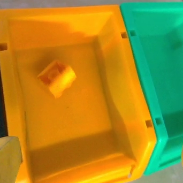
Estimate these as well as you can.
Say how far the tool tip is from the orange bin at pixel 61,15.
(A) 1 inch (B) 10 inches (C) 3 inches (D) 5 inches
D
